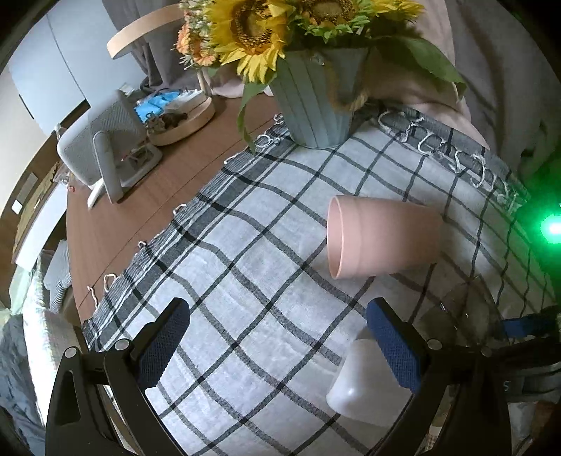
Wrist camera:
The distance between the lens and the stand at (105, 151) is 251 millimetres.
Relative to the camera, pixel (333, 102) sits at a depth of 213 millimetres.
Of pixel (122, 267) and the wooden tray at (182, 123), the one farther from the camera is the wooden tray at (182, 123).
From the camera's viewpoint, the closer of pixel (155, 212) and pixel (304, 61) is pixel (304, 61).
